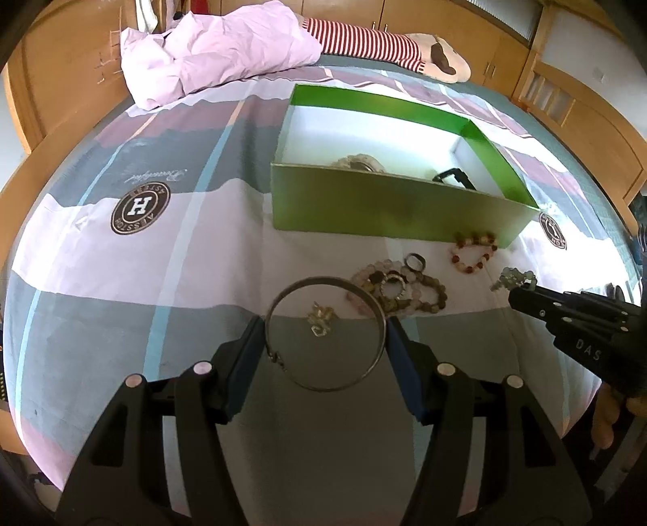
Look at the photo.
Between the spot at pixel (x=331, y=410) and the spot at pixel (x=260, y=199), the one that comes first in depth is the spot at pixel (x=331, y=410).
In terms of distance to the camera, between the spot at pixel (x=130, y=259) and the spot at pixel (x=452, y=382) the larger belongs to the spot at pixel (x=130, y=259).
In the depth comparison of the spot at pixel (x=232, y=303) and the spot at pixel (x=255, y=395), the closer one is the spot at pixel (x=255, y=395).
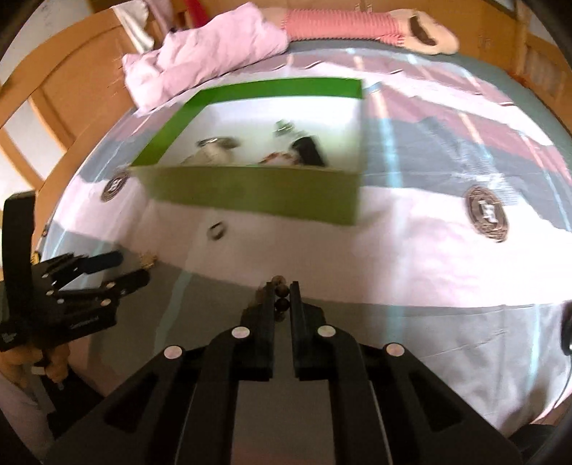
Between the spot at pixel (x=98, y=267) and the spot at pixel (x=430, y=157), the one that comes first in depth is the spot at pixel (x=98, y=267).
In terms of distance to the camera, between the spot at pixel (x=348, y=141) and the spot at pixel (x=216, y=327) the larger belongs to the spot at pixel (x=348, y=141).
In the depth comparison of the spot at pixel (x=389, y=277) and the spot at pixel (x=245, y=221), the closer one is the spot at pixel (x=389, y=277).
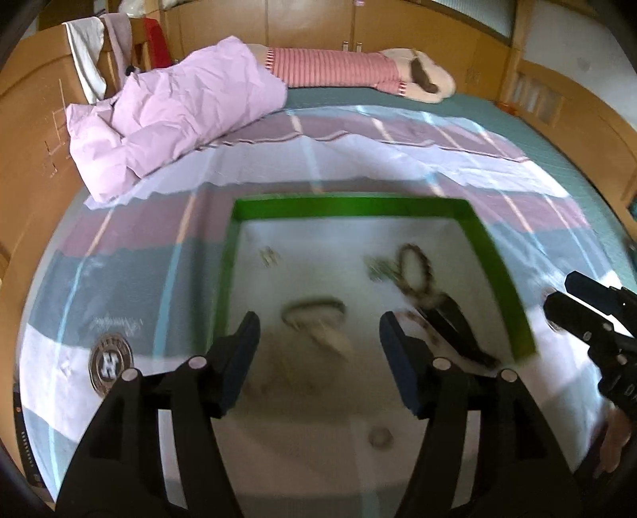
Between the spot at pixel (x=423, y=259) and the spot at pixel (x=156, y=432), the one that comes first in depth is the spot at pixel (x=156, y=432).
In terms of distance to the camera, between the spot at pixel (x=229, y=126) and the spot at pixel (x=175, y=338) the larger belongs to the spot at pixel (x=229, y=126).
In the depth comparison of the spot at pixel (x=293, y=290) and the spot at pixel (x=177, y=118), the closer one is the spot at pixel (x=293, y=290).
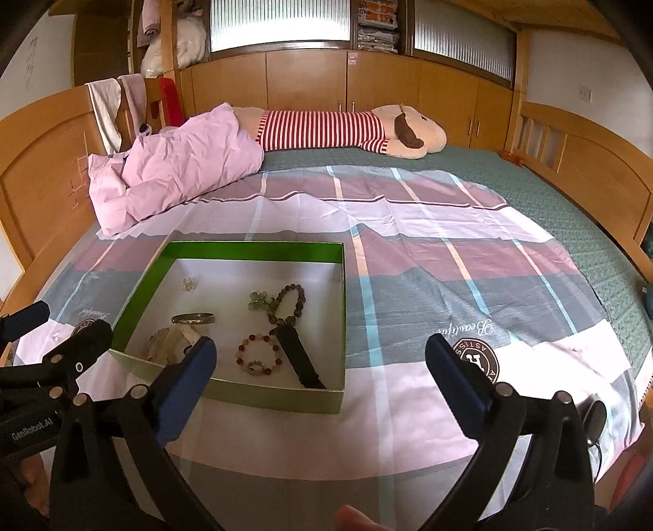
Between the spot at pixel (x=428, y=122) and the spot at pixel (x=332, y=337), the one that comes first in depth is the spot at pixel (x=332, y=337).
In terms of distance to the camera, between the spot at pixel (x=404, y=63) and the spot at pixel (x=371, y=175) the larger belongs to the spot at pixel (x=404, y=63).
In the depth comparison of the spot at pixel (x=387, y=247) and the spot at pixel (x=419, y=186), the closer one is the spot at pixel (x=387, y=247).
